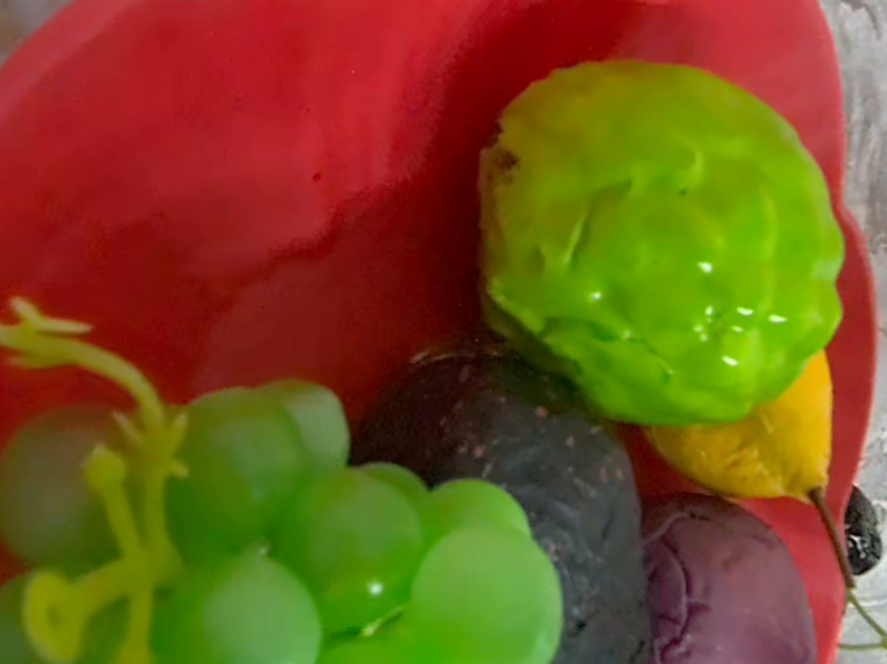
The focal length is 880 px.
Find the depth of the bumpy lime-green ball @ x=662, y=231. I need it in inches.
6.4 in
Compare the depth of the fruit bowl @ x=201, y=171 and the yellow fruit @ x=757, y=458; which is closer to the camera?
The fruit bowl
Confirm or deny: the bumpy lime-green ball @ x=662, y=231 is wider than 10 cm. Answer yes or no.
No
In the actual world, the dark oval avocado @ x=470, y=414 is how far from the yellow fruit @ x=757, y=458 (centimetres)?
8.6 cm
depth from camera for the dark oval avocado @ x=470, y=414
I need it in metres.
0.158 m
